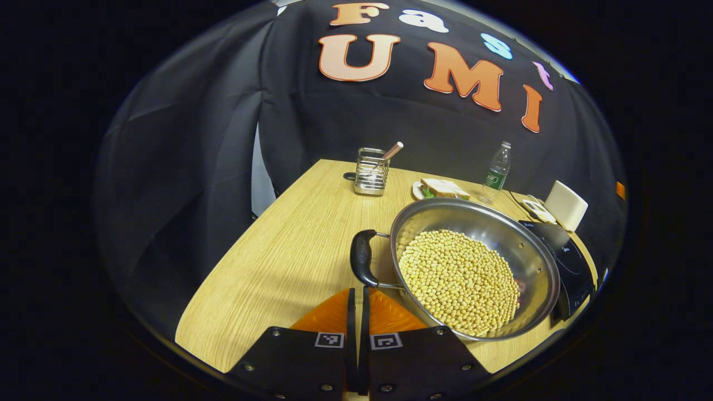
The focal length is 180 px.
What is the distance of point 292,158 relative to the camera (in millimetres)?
726

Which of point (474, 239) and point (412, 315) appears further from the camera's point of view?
point (474, 239)

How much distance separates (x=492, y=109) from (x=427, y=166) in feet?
1.433

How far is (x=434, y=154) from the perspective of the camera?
655 millimetres

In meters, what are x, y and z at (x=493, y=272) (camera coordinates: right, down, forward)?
(0.220, 0.123, 0.207)

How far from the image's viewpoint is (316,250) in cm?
24.5

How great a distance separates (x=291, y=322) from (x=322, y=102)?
77.4 cm

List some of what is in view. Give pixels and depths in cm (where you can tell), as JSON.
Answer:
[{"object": "white toaster", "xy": [567, 206]}, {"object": "plate", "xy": [418, 191], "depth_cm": 46.4}, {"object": "wire utensil holder", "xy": [370, 172]}, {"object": "black induction cooktop", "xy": [570, 264]}, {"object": "steel pot", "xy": [473, 215], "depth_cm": 28.7}, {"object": "water bottle", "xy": [496, 172]}]

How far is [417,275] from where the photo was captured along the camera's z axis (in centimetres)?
21.1

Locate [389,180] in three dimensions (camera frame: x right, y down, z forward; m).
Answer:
(0.093, -0.085, 0.525)

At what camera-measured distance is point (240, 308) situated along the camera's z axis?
0.136 m

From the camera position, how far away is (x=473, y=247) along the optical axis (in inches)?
10.50

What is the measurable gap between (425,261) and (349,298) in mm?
155

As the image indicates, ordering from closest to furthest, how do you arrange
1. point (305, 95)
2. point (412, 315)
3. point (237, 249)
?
point (412, 315) < point (237, 249) < point (305, 95)

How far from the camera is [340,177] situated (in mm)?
504

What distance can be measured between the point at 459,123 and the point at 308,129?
625 mm

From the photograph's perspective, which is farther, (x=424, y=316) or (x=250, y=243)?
(x=250, y=243)

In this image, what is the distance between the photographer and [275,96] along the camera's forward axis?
546 millimetres
